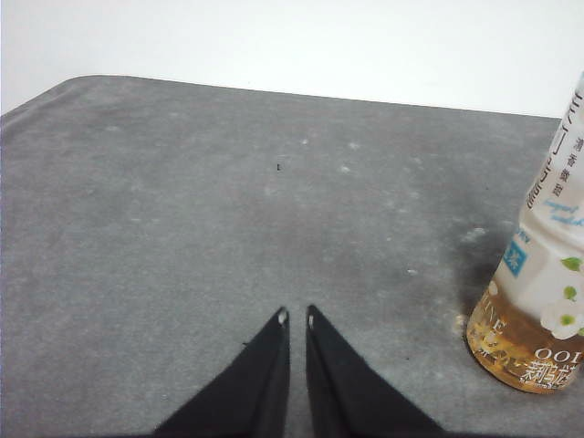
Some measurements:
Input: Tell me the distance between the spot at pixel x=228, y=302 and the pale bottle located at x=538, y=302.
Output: The segment joining the spot at pixel x=228, y=302 and the pale bottle located at x=538, y=302 has a length of 18.6 cm.
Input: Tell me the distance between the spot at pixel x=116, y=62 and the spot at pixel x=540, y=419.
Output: The segment joining the spot at pixel x=116, y=62 and the spot at pixel x=540, y=419 has a length of 69.7 cm.
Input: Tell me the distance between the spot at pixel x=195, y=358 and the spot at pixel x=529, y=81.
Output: The segment joining the spot at pixel x=195, y=358 and the spot at pixel x=529, y=81 has a length of 65.3 cm.
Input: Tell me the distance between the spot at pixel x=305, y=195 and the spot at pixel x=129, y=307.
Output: The segment joining the spot at pixel x=305, y=195 and the spot at pixel x=129, y=307 has a length of 19.8 cm.
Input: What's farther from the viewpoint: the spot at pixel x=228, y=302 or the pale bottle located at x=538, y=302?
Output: Of the spot at pixel x=228, y=302 and the pale bottle located at x=538, y=302, the one farther from the camera is the spot at pixel x=228, y=302.
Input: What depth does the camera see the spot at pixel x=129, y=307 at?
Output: The distance from the camera to the spot at pixel x=129, y=307 is 27.4 cm.
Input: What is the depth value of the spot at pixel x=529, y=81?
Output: The distance from the camera to the spot at pixel x=529, y=81 is 64.8 cm.
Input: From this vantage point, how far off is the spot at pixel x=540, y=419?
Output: From the viewpoint of this photo, the spot at pixel x=540, y=419 is 23.1 cm away.
